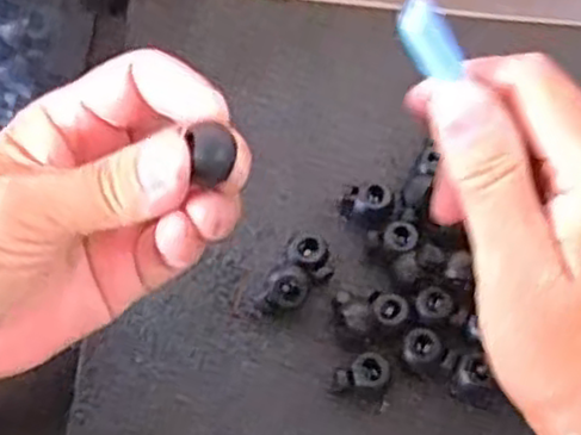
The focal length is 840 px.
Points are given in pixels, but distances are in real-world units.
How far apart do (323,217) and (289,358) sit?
0.066 meters

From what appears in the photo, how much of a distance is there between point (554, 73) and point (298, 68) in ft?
0.535

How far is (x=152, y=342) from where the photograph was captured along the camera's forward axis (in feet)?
1.072

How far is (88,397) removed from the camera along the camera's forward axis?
312 mm

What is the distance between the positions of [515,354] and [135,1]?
9.88 inches

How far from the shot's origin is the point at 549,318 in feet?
0.794

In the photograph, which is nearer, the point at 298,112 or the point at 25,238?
the point at 25,238

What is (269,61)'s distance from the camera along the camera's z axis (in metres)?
0.397

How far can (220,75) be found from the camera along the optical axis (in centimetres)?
38.8

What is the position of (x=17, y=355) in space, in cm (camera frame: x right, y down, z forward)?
(-8.9, 4.5, 27.0)

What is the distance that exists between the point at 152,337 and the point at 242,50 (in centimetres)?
14.6

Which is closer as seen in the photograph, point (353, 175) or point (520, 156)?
point (520, 156)

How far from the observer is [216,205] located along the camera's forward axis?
0.244 m

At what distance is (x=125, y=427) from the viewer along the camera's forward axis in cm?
30.7

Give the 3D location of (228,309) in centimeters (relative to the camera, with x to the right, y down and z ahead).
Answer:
(-2.5, 3.7, 33.6)

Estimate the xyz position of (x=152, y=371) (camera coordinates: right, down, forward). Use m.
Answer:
(-0.054, 0.060, 0.321)

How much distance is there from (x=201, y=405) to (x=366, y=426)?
0.064 meters

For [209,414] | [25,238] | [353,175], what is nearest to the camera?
[25,238]

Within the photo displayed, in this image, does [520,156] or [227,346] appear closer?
[520,156]

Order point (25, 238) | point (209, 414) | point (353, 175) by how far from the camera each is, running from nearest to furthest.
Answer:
point (25, 238) → point (209, 414) → point (353, 175)

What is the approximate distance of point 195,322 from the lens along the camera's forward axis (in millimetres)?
333

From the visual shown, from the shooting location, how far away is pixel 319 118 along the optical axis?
0.386 m
